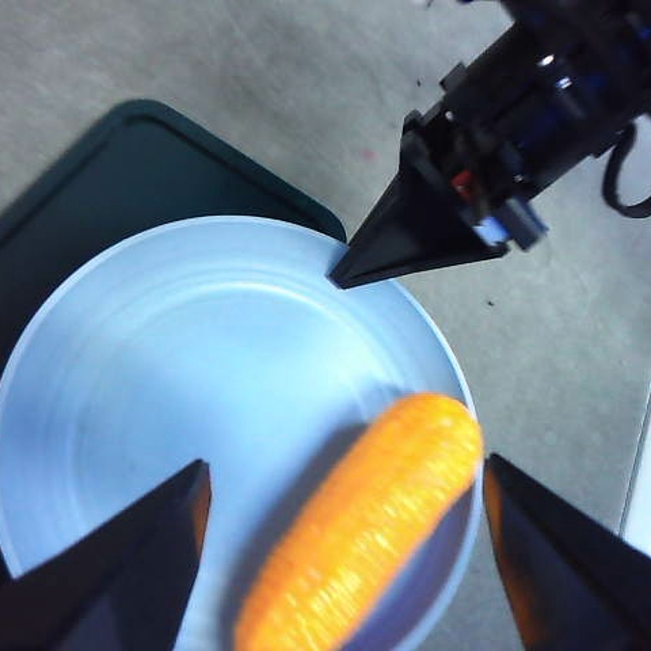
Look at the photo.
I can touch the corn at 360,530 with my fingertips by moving 0.3 cm to the right, 8.8 cm down and 9.3 cm forward.
